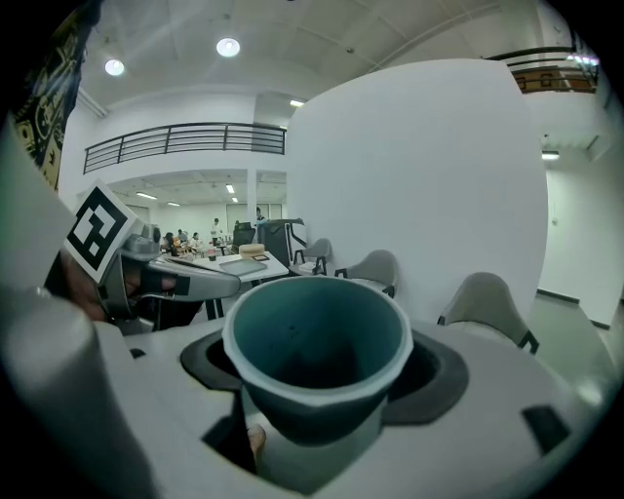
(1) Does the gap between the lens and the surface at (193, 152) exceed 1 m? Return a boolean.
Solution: True
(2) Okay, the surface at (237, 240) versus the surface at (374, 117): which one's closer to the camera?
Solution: surface at (374, 117)
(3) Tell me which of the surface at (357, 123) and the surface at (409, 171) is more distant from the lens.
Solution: surface at (357, 123)
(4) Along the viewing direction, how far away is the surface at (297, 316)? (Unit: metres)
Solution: 0.094
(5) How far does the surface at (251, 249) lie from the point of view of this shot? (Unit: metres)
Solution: 1.184
